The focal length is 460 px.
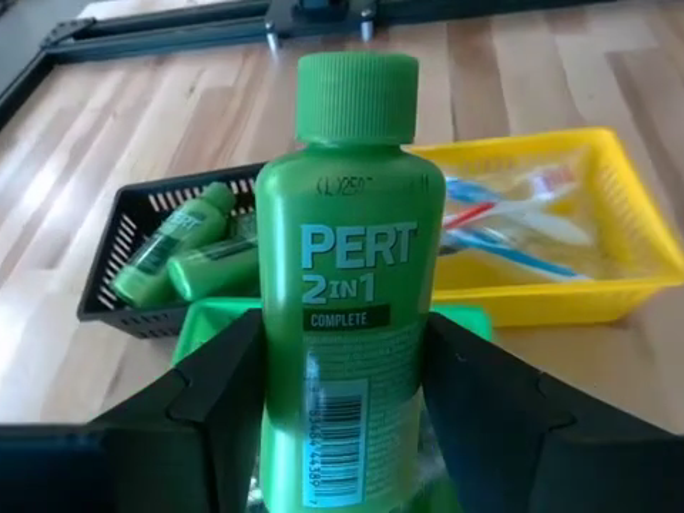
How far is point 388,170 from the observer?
0.082m

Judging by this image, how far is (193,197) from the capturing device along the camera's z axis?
32.4 centimetres

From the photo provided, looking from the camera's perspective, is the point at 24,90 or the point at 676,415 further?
the point at 24,90

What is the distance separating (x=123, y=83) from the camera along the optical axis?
0.529 m

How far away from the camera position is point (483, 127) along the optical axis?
0.393 meters

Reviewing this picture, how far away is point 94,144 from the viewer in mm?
458

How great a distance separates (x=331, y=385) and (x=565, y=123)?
369mm

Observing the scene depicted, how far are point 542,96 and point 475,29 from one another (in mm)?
132

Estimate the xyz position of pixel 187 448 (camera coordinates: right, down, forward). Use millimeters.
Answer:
(-19, 23, 53)

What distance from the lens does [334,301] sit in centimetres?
8.4

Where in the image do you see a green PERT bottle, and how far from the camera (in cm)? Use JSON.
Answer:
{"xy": [351, 257], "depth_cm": 8.2}

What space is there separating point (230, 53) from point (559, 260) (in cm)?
44.1

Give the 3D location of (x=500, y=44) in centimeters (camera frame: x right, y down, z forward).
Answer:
(15.4, -20.7, 46.7)

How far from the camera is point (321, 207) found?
7.9 cm

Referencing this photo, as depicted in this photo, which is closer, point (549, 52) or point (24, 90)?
point (549, 52)

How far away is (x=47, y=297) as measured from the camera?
339 millimetres

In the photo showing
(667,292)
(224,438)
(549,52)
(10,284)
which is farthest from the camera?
(549,52)

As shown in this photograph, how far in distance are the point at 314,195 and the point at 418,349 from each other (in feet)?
0.128
